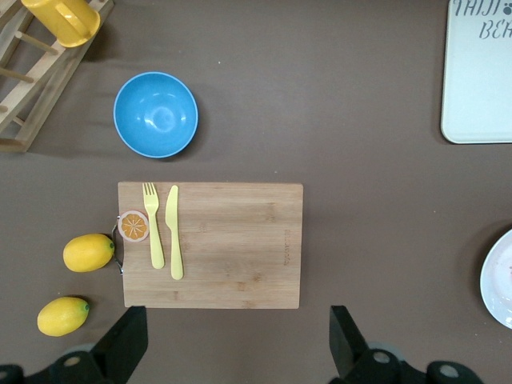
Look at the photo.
**Which of the orange @ column 134, row 226 or the cutting board @ column 241, row 228 would need the larger backdrop to be photographed in full?**
the cutting board

**If each were laid down on its own shelf, which would need the shorter shelf, the orange @ column 134, row 226 or the cutting board @ column 241, row 228?**
the orange

**Sharing only one half of the picture, left or right, which half would mostly show the plate @ column 497, row 270?**
right

